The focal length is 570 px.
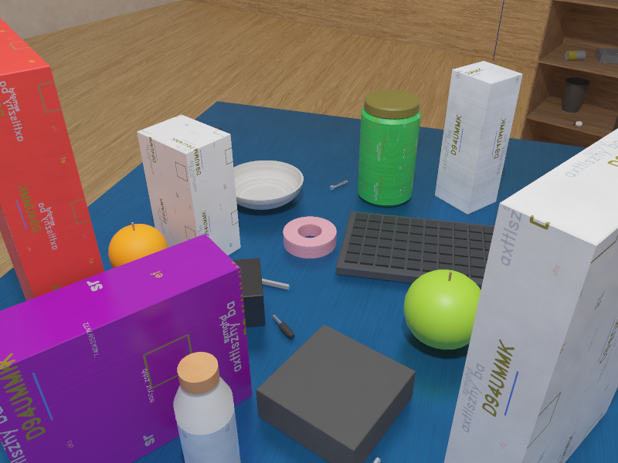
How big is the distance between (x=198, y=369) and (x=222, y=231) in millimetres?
311

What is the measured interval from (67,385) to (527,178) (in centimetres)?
74.1

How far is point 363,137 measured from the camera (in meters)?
0.80

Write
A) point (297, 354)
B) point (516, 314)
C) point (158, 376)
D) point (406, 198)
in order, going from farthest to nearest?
point (406, 198) → point (297, 354) → point (158, 376) → point (516, 314)

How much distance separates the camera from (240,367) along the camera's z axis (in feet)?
1.72

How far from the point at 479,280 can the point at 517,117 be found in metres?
2.23

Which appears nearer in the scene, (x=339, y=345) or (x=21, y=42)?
(x=21, y=42)

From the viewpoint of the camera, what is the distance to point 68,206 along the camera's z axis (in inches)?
16.75

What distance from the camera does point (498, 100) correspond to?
73.5 cm

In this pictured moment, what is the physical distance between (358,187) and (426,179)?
0.12 metres

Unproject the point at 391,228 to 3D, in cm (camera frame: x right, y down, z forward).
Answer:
(11.0, -0.5, 76.2)

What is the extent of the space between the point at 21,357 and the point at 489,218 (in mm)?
627

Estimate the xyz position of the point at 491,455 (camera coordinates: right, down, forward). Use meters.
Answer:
(0.124, 0.152, 0.387)

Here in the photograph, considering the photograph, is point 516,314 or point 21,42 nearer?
point 516,314

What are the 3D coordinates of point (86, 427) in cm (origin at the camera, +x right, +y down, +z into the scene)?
(-17.3, 15.3, 44.6)

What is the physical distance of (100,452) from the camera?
0.47 m

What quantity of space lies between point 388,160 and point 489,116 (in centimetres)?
14.2

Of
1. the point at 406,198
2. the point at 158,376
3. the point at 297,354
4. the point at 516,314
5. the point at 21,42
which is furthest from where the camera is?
the point at 406,198

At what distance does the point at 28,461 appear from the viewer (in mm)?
427

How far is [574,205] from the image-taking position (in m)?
0.30

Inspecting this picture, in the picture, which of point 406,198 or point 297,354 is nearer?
point 297,354

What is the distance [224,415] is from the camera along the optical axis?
0.43 metres

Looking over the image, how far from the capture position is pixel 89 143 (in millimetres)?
2470
